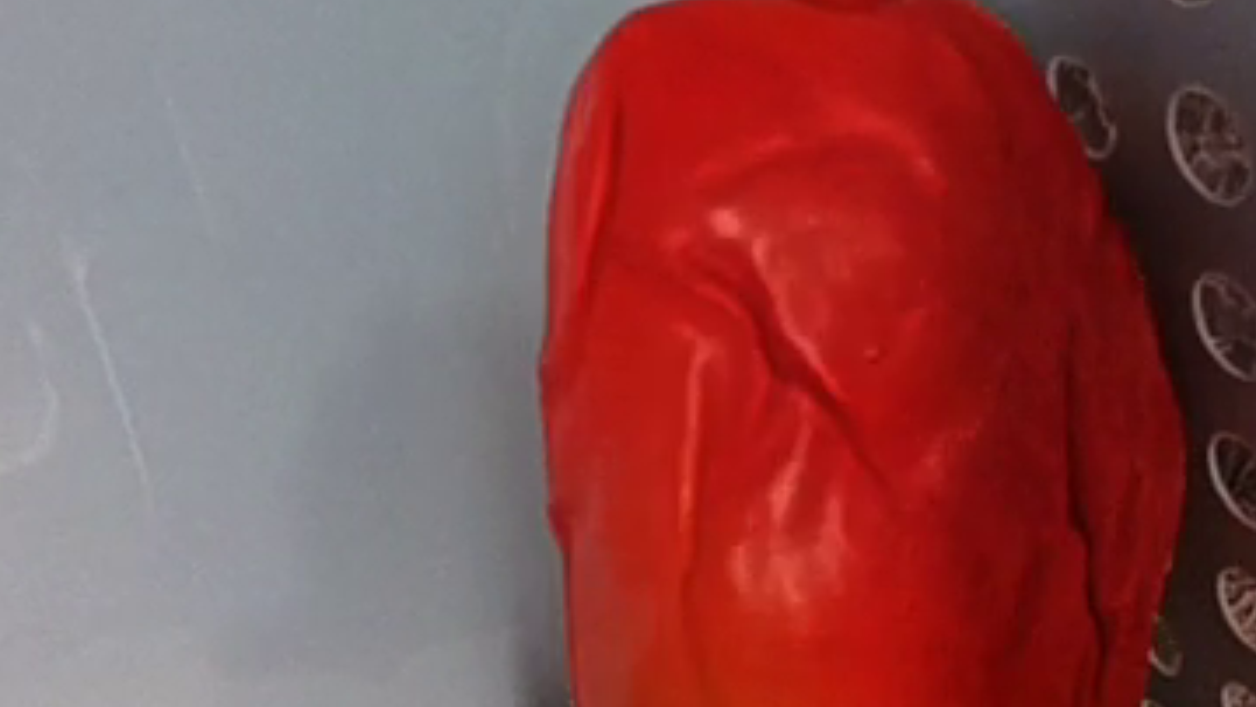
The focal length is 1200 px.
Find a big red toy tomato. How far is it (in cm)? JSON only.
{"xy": [865, 425], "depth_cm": 7.5}
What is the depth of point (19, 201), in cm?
8.9
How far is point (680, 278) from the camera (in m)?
0.08
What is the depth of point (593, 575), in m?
0.08
